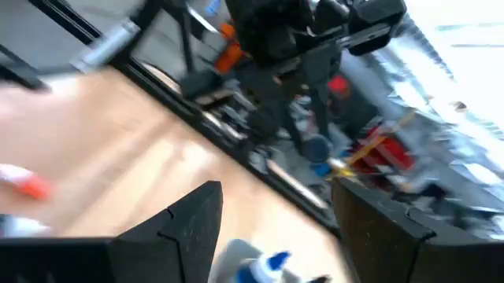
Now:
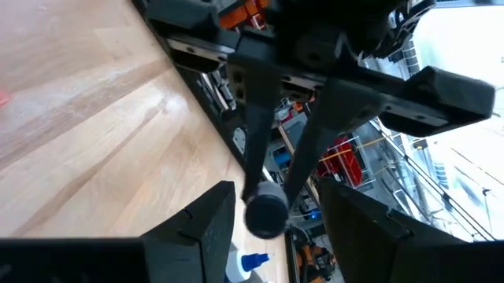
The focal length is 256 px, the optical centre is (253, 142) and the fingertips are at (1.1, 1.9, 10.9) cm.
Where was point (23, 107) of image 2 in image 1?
[66, 188]
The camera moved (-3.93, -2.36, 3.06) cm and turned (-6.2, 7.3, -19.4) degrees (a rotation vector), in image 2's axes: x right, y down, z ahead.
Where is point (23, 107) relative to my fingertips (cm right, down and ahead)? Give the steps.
Same point in image 1: (66, 188)
Lens distortion: small
Corrected for the turn = (66, 188) rotated by (6.2, -7.3, 19.4) degrees = (10, 86)
Disparity in y = 86 - 107 = -21 px
Pixels from centre = 86 - 142 = -56 px
Depth = (focal length * move down - pixels from centre * move ahead) / disparity = (256 * (-2.36) - (-56) * 3.06) / (-21) = (-604.16 - (-171.36)) / (-21) = -432.8 / (-21) = 20.6 cm
Right of the camera ~ -18.8 cm
Down from the camera ~ -2.9 cm
From the fingertips = (right, down, depth) - fingertips = (-18.8, -2.9, 20.6) - (1.1, 1.9, 10.9) = (-19.9, -4.8, 9.7) cm
Between the fingers? no
